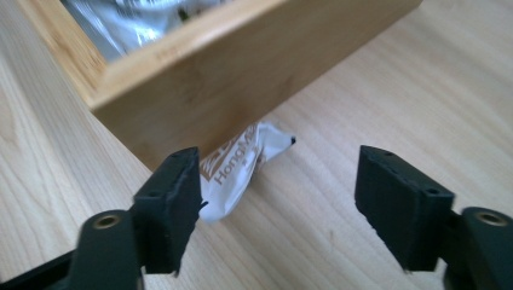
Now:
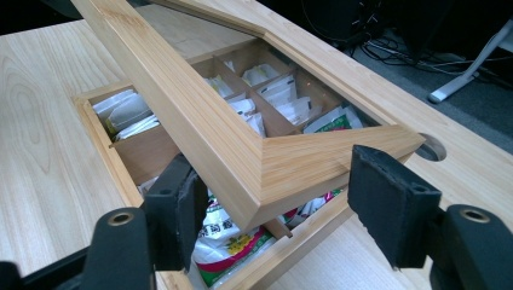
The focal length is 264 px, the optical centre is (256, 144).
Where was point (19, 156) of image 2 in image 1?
out of view
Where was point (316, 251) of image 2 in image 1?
[326, 77]
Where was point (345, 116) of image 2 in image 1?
out of view
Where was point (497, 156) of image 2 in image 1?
out of view
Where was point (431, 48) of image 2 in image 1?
out of view
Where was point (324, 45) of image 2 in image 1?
out of view
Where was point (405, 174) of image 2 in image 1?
on the gripper
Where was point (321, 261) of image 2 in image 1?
[334, 87]
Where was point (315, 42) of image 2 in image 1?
out of view
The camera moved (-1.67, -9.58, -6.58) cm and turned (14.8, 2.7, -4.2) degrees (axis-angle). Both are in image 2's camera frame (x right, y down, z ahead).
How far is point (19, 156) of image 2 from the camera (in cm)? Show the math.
In image 1: out of view, so can't triangulate
Estimated depth ≈ 28.4 cm
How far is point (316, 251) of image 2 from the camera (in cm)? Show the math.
In image 1: (326, 77)
Lens distortion: small
With the camera's turn undone = (326, 77) rotated by (-14.8, -2.7, 4.2) degrees = (313, 151)
Shift in y = 151 - 251 = -100 px
Pixels from centre = 151 - 144 = 7 px
Depth = (focal length × move down - pixels from centre × move ahead) / shift = (264 × (-9.58) - 7 × (-6.58)) / (-100) = (-2529.12 - (-46.06)) / (-100) = -2483.06 / (-100) = 24.8 cm
